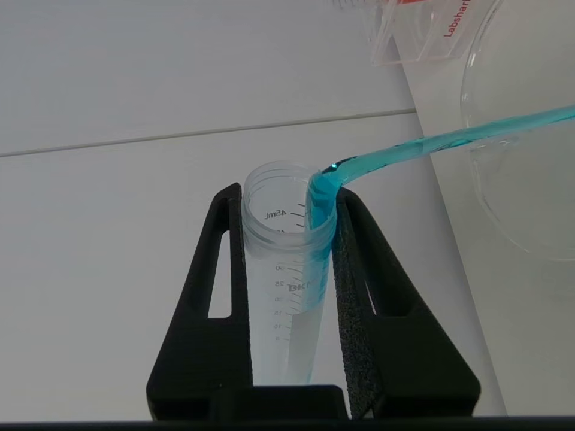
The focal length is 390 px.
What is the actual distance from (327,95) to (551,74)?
23.2 centimetres

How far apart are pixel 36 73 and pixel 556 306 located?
1.877 ft

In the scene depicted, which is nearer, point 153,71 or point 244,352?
point 244,352

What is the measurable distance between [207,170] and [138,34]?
21.1 centimetres

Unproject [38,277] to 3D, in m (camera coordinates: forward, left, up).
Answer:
(0.377, 0.257, -0.064)

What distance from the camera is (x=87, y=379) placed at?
0.34 meters

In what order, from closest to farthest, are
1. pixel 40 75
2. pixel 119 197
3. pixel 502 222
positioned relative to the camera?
pixel 502 222 → pixel 119 197 → pixel 40 75

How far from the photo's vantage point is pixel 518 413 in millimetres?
345

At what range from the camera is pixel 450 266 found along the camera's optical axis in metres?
0.39

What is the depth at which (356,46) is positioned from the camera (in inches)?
18.44

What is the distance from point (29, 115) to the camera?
42.9 centimetres

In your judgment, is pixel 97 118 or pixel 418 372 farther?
pixel 97 118

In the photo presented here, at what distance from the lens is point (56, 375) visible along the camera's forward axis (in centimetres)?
34.5

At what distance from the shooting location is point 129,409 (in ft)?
1.12

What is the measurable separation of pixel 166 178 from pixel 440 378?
0.39 m

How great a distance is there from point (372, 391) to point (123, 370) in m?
0.34

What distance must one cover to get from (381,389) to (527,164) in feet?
0.95

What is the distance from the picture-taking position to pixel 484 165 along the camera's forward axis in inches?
13.99

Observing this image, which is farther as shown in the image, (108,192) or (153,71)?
(153,71)

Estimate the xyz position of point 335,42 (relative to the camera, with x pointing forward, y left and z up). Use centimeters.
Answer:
(47.0, -5.8, 20.9)

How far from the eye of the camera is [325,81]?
1.483ft

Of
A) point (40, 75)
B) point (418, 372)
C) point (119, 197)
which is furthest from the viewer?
point (40, 75)

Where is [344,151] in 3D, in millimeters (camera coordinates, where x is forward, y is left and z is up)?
(425, -60, 70)
